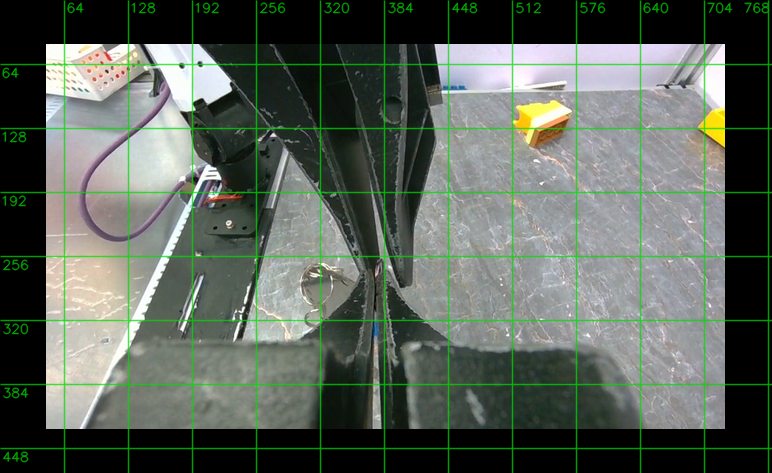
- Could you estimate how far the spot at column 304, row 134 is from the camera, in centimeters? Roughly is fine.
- 13 cm
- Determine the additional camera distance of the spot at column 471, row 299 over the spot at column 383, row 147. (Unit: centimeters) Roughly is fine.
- 28 cm
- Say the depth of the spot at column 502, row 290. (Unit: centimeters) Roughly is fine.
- 41 cm
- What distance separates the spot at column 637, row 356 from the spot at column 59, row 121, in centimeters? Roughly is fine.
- 95 cm
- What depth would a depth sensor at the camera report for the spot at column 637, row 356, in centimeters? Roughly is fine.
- 36 cm
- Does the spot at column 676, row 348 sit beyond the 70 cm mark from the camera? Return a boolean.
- false
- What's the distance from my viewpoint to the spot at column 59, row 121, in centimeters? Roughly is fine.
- 64 cm
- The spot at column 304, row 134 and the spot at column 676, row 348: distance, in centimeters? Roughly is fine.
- 43 cm
